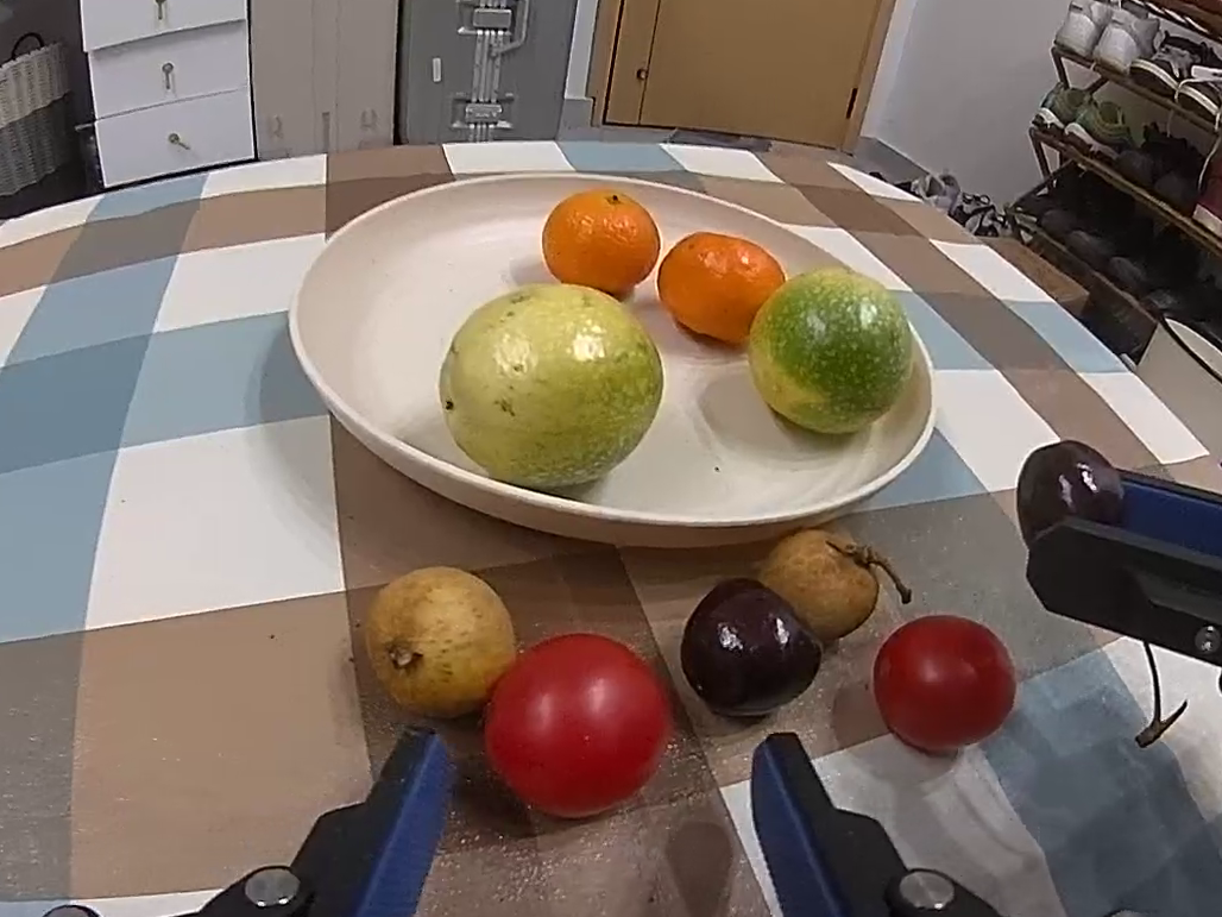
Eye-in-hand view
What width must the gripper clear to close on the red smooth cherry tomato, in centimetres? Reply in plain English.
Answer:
Width-wise, the red smooth cherry tomato comes in at 3.0cm.
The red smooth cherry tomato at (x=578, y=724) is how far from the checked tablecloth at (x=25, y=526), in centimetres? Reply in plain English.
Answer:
The estimated distance from the red smooth cherry tomato to the checked tablecloth is 16.1cm.
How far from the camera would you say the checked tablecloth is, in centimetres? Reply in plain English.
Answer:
Looking through the camera, the checked tablecloth is about 15.4cm away.
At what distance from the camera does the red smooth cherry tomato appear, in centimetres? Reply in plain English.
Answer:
The estimated depth of the red smooth cherry tomato from the camera is 11.5cm.
